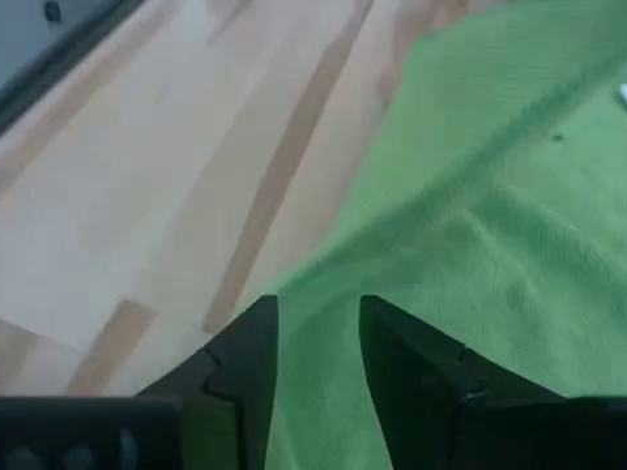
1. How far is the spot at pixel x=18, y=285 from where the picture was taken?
It's roughly 160 millimeters from the lens.
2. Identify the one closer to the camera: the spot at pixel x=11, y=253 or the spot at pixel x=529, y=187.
The spot at pixel x=11, y=253 is closer.
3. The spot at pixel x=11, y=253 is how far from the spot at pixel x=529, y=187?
About 264 millimeters, straight-line.
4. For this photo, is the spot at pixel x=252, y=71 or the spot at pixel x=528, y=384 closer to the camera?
The spot at pixel x=528, y=384, by the look of it.
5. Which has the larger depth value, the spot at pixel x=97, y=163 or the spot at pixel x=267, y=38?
Looks like the spot at pixel x=267, y=38.
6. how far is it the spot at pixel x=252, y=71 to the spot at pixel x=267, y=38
That's roughly 37 millimeters.
